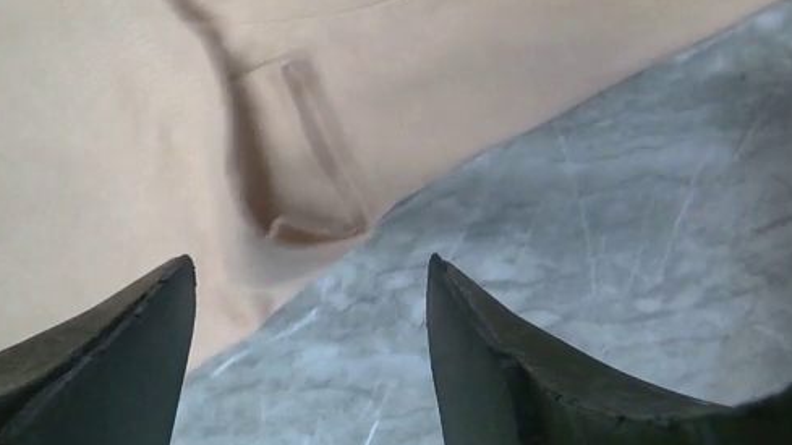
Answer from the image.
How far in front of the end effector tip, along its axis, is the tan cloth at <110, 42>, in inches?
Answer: approximately 3.3 in
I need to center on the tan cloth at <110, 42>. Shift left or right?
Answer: left
